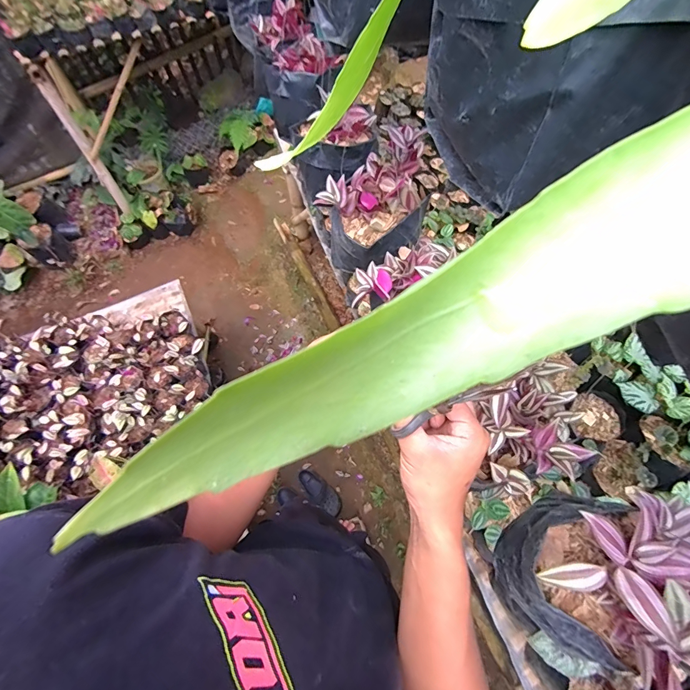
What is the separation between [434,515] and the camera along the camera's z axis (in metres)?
0.321

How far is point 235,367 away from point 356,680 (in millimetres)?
2002

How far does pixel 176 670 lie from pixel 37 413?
1668 mm

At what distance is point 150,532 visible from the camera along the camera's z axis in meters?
0.250

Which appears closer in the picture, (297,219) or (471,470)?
(471,470)

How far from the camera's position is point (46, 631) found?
166 millimetres

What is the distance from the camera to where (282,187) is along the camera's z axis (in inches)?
100.18

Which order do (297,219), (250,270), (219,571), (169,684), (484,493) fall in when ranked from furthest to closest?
(250,270) → (297,219) → (484,493) → (219,571) → (169,684)

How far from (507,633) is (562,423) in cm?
79.5

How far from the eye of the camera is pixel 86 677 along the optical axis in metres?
0.162

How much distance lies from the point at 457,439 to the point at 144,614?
0.253 metres

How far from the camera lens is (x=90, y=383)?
1.478m

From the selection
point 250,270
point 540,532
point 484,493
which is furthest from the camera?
point 250,270

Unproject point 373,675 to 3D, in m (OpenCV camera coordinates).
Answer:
(0.023, 0.269, 0.300)

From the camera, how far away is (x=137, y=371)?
1485 millimetres

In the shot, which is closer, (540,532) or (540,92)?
(540,92)

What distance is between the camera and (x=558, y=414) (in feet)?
1.389

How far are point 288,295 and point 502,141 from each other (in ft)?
6.996

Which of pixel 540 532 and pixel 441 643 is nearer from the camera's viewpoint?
pixel 441 643

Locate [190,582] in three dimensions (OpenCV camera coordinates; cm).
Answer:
(-9.5, 14.7, 22.7)

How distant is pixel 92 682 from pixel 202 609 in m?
0.062

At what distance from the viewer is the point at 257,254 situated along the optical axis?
236.5 cm

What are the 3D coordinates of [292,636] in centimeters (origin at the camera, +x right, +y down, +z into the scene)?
(-3.5, 19.7, 24.9)
